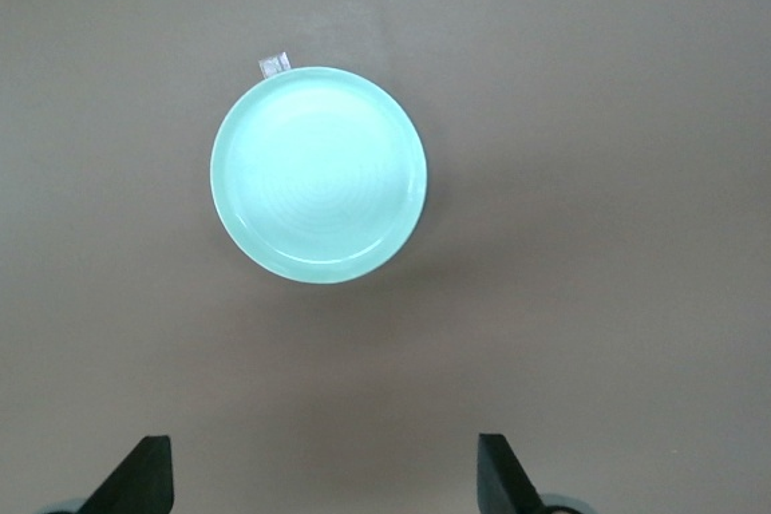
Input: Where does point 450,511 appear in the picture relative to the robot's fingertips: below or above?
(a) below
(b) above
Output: (a)
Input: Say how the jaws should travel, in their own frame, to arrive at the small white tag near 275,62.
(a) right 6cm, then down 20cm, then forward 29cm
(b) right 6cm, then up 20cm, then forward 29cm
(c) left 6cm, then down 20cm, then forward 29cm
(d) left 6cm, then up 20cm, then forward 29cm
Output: (d)
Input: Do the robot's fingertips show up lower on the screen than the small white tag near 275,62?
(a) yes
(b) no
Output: (a)
